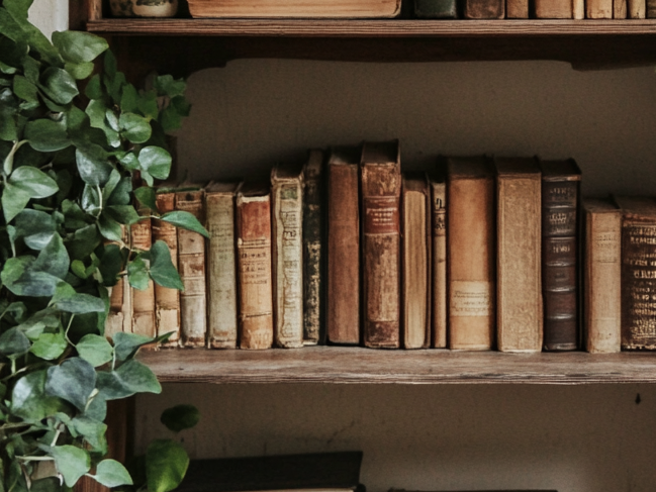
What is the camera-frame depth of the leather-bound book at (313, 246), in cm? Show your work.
Opposite edges: (313, 149), (313, 343)
Real span across the line of sight ~ 29.6 cm
Apparent span = 343 - 149 = 194 px
Focal length ~ 980 px
Distance = focal length * real span / apparent span = 980 * 29.6 / 194 = 149.5 cm
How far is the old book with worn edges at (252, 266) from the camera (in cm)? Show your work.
Opposite edges: (252, 184), (255, 349)
Real span across the line of sight ~ 24.9 cm
Apparent span = sqrt((255 - 252)**2 + (349 - 184)**2) = 165 px
Distance = focal length * real span / apparent span = 980 * 24.9 / 165 = 147.9 cm
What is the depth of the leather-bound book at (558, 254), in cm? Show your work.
Opposite edges: (560, 159), (560, 351)
Real span across the line of sight ~ 29.0 cm
Apparent span = 351 - 159 = 192 px
Distance = focal length * real span / apparent span = 980 * 29.0 / 192 = 148.0 cm
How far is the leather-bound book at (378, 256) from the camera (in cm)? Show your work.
Opposite edges: (380, 142), (380, 347)
Real span across the line of sight ~ 30.8 cm
Apparent span = 347 - 142 = 205 px
Distance = focal length * real span / apparent span = 980 * 30.8 / 205 = 147.2 cm
